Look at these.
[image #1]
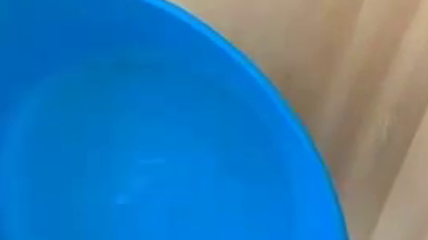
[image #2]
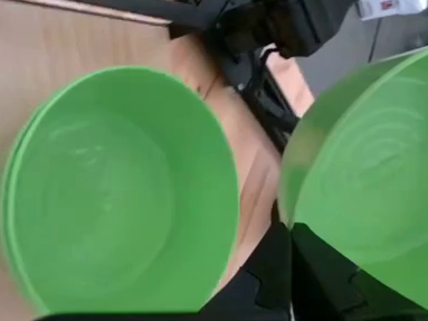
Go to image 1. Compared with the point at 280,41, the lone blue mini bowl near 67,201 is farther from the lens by 0.025 meters.
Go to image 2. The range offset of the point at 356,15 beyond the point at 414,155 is 3.414 meters.
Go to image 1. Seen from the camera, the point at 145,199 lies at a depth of 0.150 meters.
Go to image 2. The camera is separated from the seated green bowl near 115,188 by 0.184 meters.
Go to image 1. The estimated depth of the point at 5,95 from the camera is 0.142 meters.
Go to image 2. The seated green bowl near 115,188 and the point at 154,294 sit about 0.056 meters from each other.
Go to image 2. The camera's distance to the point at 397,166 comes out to 0.156 meters.
